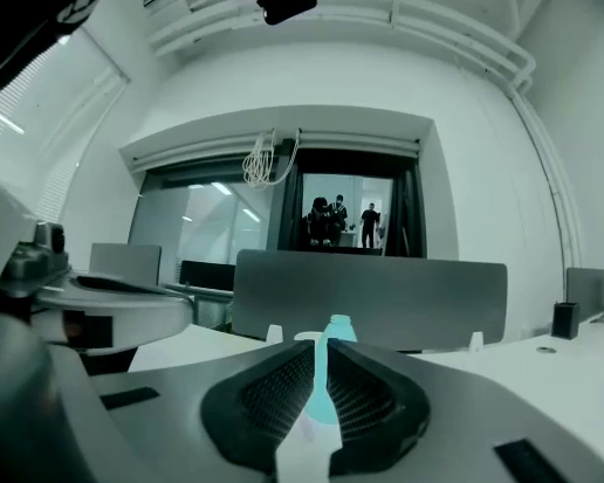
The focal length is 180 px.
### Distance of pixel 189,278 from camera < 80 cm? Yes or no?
No

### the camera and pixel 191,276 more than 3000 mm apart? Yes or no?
No

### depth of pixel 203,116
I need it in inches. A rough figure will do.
34 in

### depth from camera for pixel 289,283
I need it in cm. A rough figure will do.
44 cm

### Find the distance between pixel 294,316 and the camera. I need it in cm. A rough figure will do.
42 cm

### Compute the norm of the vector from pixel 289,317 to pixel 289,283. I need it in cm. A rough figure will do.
9 cm

